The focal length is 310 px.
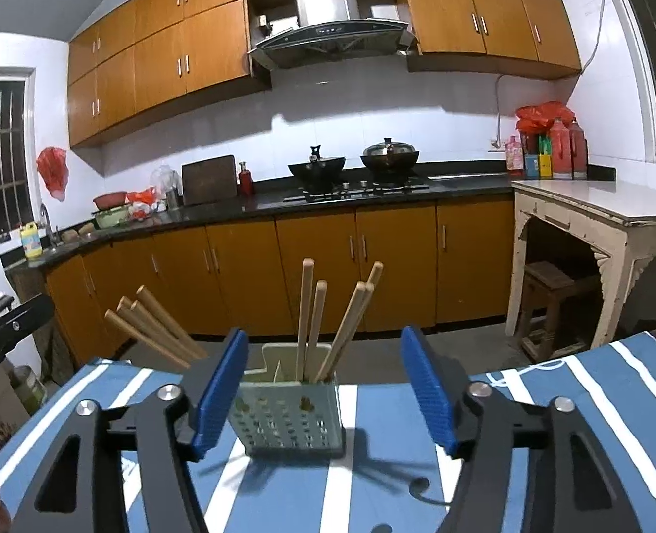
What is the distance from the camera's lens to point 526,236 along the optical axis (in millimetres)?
1216

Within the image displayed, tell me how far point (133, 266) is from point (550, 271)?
2.245 meters

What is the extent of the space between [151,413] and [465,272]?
154.6 cm

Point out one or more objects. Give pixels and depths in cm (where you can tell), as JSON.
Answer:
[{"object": "blue-and-white striped cloth", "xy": [286, 516]}, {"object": "pale perforated holder", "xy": [289, 419], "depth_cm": 30.2}]

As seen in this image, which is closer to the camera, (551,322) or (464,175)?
(551,322)

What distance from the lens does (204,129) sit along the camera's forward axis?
6.136ft

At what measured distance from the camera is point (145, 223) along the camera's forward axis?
5.496 ft

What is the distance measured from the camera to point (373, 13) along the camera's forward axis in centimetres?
147.7

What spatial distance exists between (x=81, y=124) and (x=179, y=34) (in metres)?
1.058

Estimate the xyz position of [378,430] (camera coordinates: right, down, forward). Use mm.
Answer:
(68, 221, 364)

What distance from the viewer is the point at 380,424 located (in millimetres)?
374

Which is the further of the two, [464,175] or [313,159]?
[464,175]

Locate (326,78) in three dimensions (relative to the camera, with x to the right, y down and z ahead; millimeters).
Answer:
(-7, -1191, 1679)

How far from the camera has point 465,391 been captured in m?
0.081

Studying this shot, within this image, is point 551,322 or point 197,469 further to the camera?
point 551,322

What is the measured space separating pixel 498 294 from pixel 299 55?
5.710ft

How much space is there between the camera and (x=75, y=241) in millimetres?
1584

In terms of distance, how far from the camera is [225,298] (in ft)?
5.358
